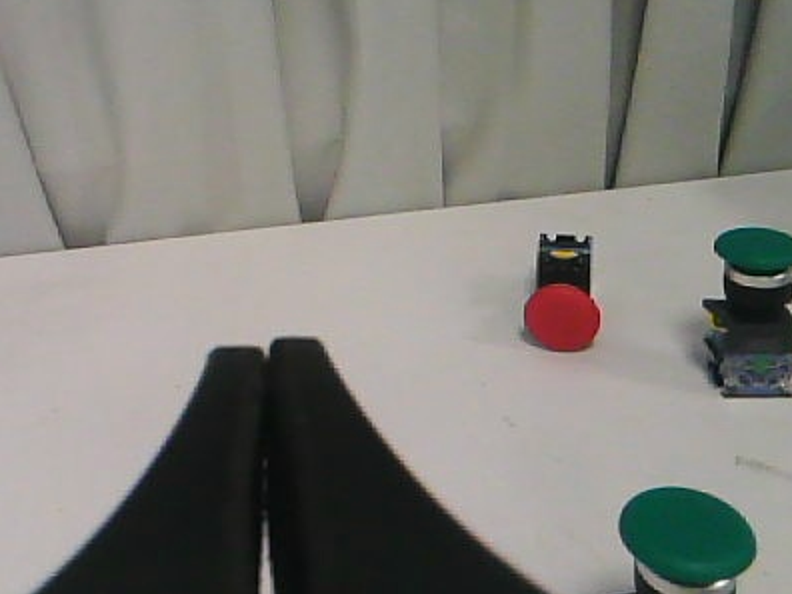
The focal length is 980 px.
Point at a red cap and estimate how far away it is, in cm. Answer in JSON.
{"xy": [563, 319], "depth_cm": 51.1}
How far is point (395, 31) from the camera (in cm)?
62.5
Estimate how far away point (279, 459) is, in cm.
9.4
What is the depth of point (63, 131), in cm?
64.5
